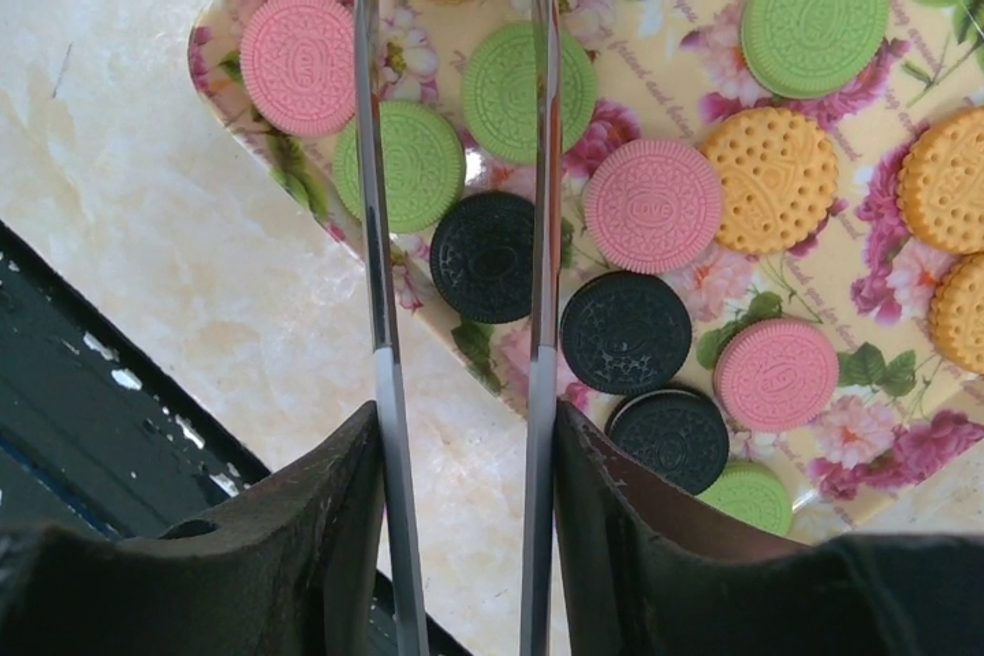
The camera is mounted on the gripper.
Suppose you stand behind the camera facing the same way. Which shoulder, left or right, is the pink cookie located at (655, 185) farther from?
left
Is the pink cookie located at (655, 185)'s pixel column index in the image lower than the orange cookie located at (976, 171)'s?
yes
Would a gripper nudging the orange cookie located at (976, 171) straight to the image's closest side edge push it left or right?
right
